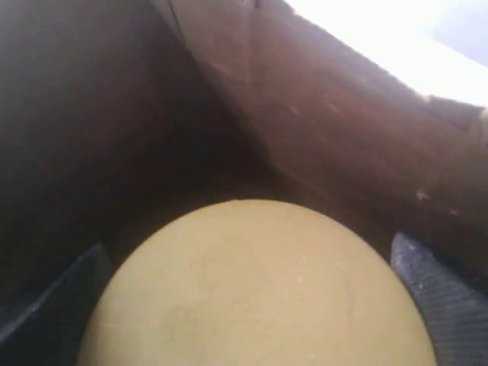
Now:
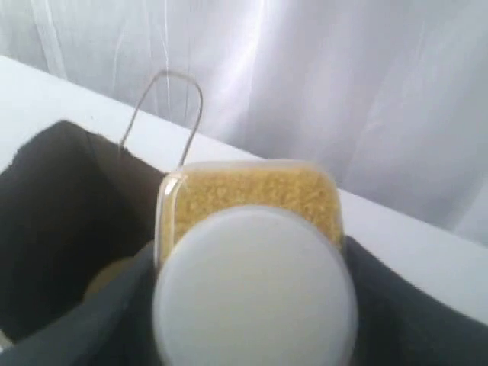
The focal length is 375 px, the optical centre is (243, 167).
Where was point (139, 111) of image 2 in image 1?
out of view
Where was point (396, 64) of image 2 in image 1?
out of view
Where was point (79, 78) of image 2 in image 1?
out of view
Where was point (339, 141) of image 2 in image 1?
out of view
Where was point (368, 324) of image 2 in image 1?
on the gripper
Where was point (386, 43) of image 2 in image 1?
out of view
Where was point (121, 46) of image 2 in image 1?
out of view
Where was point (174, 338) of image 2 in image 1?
moved
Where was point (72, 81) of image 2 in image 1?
out of view
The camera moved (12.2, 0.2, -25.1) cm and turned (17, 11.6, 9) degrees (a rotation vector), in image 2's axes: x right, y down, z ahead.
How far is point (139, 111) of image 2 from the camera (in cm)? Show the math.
Match in image 1: out of view, so can't triangulate
Depth by eye: about 84.7 cm
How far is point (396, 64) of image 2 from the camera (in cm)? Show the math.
Match in image 1: out of view, so can't triangulate
Depth by eye: about 62.7 cm
